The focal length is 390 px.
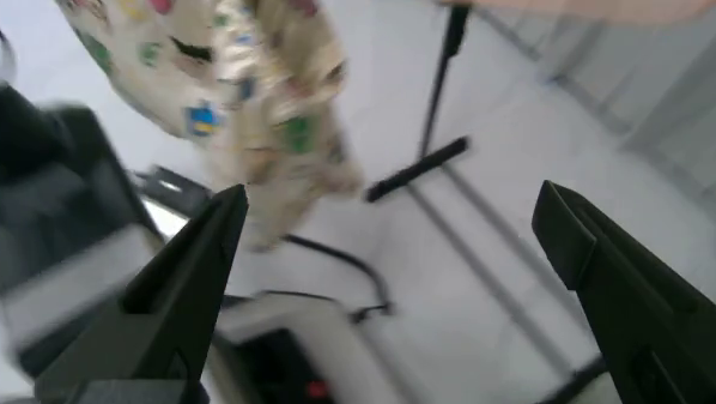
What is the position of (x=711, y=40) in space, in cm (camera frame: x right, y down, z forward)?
(85.0, -38.9, 91.2)

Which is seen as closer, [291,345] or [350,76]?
[291,345]

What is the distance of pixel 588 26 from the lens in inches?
46.13

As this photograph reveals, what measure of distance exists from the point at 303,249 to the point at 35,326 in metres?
0.763

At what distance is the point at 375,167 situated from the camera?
1234mm

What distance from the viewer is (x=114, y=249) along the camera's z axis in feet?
1.239

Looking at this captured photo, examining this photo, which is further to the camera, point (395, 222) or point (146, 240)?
point (395, 222)

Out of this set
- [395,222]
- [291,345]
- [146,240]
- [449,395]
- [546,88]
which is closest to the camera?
[146,240]

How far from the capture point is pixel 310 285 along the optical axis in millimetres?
1048

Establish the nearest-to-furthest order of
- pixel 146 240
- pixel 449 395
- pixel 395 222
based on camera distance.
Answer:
pixel 146 240 < pixel 449 395 < pixel 395 222

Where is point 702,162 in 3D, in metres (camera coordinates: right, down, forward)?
(0.997, -0.115, 1.097)

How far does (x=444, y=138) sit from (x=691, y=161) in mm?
724

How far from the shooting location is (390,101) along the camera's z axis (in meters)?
1.366

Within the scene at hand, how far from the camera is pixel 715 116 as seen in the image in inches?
40.04

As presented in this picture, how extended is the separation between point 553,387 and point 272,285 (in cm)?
74.6

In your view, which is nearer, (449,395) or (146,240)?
(146,240)

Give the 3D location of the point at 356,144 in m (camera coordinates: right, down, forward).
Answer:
(-0.007, -0.189, 1.282)

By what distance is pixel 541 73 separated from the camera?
136.2 centimetres

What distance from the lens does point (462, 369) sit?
0.934m

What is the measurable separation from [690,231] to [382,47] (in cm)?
117.7

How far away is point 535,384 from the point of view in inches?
36.00

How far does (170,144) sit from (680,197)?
160.5 centimetres

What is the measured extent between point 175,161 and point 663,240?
1481 millimetres
